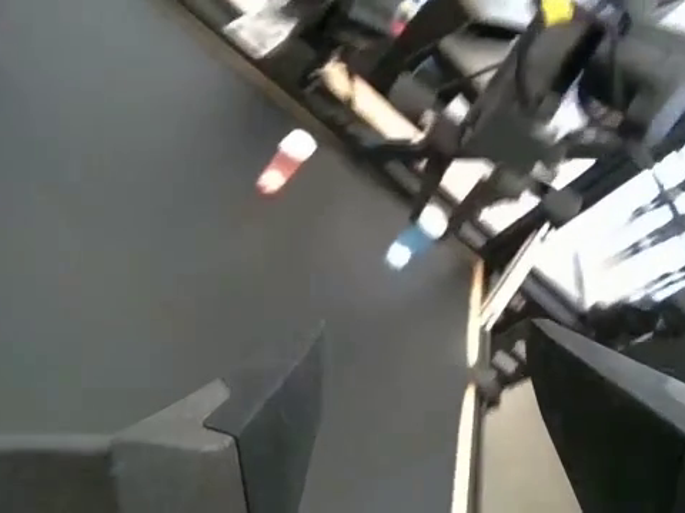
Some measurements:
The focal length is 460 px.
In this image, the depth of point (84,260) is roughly 0.320 meters.
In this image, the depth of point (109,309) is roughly 0.311 meters.
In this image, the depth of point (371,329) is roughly 0.441 meters.
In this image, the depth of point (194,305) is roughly 0.347 meters.
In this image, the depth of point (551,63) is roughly 0.322 meters.
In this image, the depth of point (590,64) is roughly 0.316 meters.
